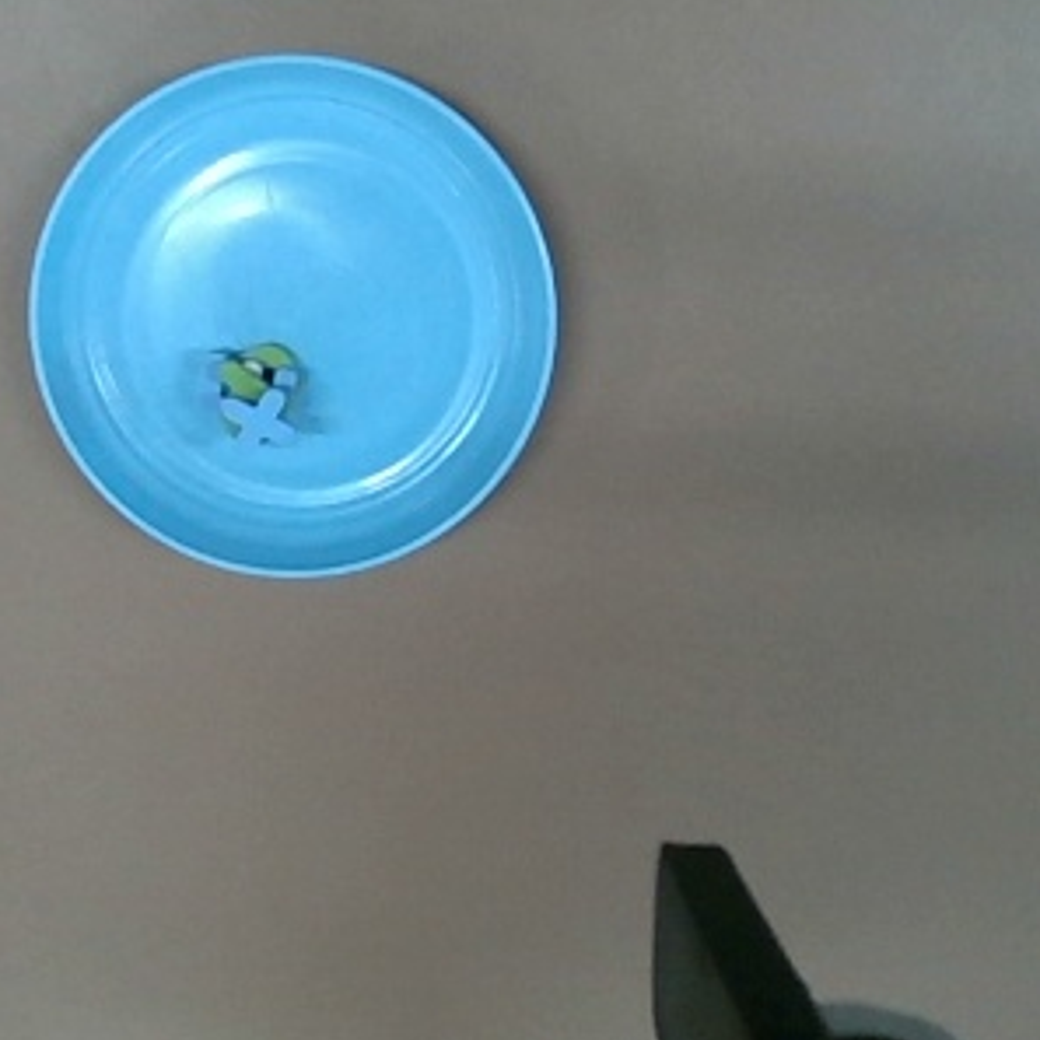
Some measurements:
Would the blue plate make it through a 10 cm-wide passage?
no
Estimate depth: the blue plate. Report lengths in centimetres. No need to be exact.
53
